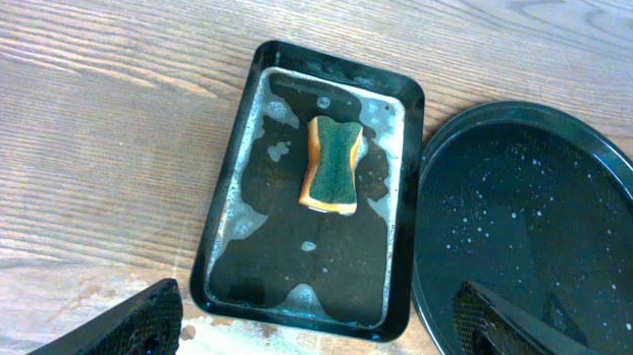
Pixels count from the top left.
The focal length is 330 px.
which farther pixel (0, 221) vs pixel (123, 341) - Pixel (0, 221)
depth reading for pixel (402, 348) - 31 centimetres
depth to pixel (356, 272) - 32 centimetres
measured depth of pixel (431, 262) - 34 centimetres
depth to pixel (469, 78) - 43 centimetres
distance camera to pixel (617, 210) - 41 centimetres
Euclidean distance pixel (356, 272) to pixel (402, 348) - 8 centimetres
